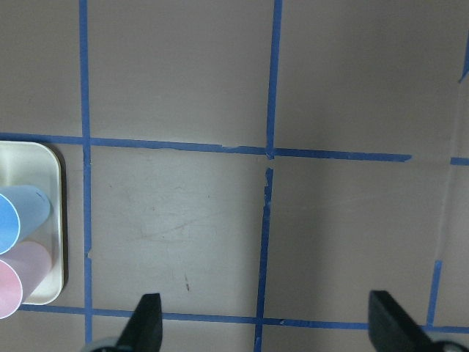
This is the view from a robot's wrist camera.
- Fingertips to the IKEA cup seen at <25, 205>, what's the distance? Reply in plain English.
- From the end effector fingertips to the IKEA cup seen at <25, 205> it is 351 mm.
